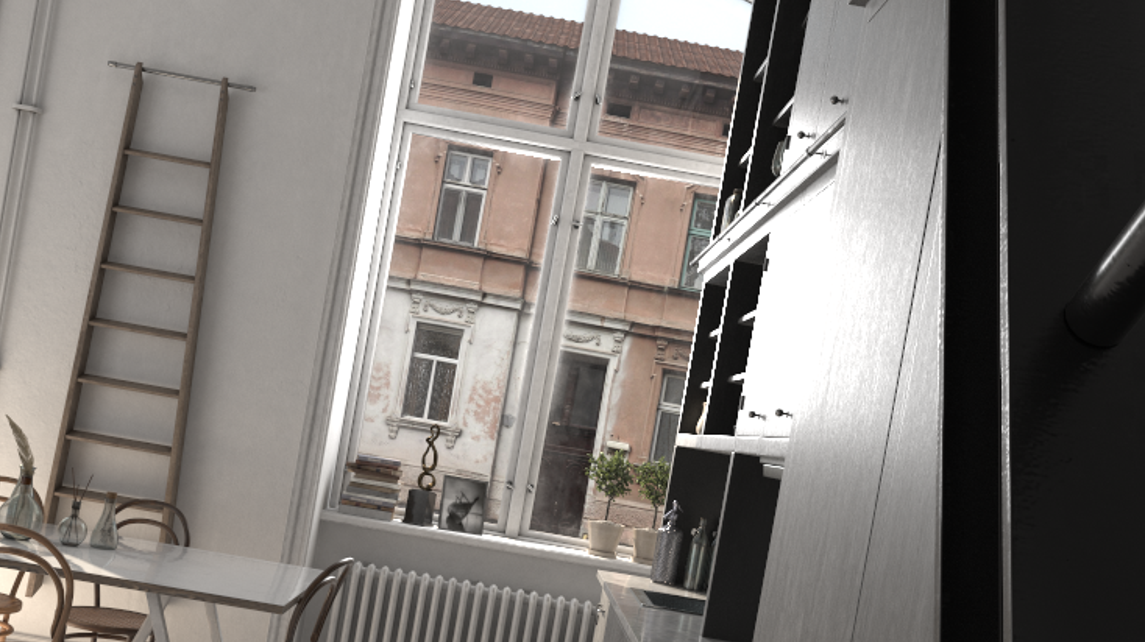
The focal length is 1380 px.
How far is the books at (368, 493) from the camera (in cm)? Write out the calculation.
Endpoints: (346, 485), (398, 496)
Actual size ≈ 25.4 cm
Size in the image = sqrt((398 - 346)^2 + (496 - 485)^2) = 53 px
Depth = focal length * actual size / size in the image = 1380 * 25.4 / 53 = 661.4 cm
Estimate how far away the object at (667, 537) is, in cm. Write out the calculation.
Endpoints: (673, 499), (664, 585)
Actual size ≈ 36.3 cm
Size in the image = sqrt((673 - 664)^2 + (585 - 499)^2) = 86 px
Depth = focal length * actual size / size in the image = 1380 * 36.3 / 86 = 582.5 cm
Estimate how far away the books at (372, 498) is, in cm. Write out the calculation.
Endpoints: (342, 493), (397, 501)
Actual size ≈ 26.6 cm
Size in the image = sqrt((397 - 342)^2 + (501 - 493)^2) = 56 px
Depth = focal length * actual size / size in the image = 1380 * 26.6 / 56 = 655.5 cm
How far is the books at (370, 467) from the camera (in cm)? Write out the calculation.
Endpoints: (347, 463), (400, 469)
Actual size ≈ 25.2 cm
Size in the image = sqrt((400 - 347)^2 + (469 - 463)^2) = 53 px
Depth = focal length * actual size / size in the image = 1380 * 25.2 / 53 = 656.2 cm
